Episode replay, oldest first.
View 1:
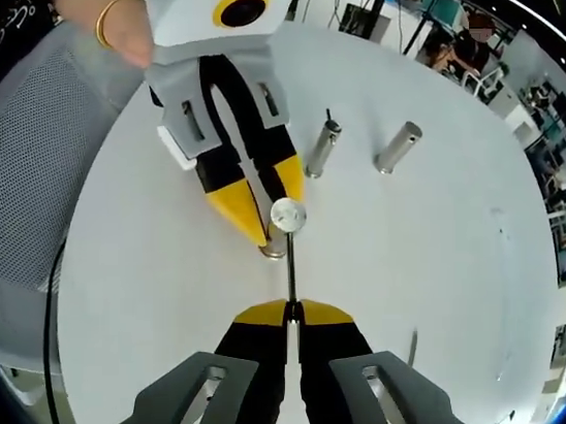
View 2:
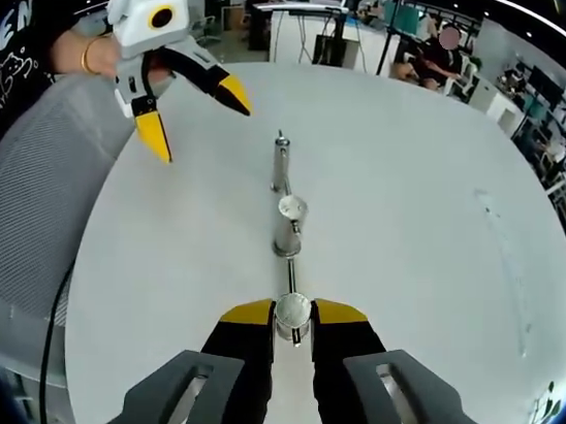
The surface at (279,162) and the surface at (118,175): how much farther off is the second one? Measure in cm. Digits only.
3.4

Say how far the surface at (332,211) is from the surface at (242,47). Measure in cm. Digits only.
367.1

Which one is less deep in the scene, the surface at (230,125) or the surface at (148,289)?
surface at (148,289)

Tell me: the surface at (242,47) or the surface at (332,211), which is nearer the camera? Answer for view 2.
surface at (332,211)

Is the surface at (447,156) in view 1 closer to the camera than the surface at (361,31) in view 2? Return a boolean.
true

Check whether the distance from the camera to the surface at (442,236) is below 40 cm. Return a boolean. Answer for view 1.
true

